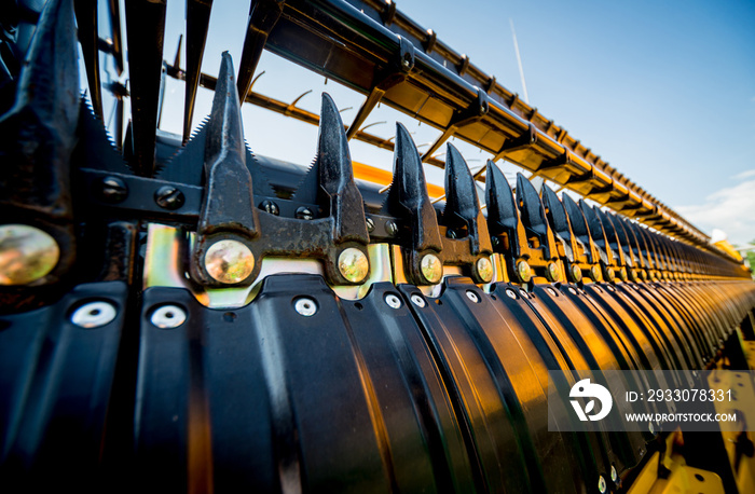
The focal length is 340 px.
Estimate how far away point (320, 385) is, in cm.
16.1
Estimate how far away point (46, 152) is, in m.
0.135
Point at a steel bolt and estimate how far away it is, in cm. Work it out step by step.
Position in the image: (229, 261)
Edge pixels: (205, 258), (254, 264)
Span in pixels = √((254 − 205)² + (264 − 258)²) = 49 px
Real span ≈ 2.5 cm
Depth = focal length × real span / span in pixels = 340 × 2.5 / 49 = 17.3 cm
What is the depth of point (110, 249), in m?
0.154
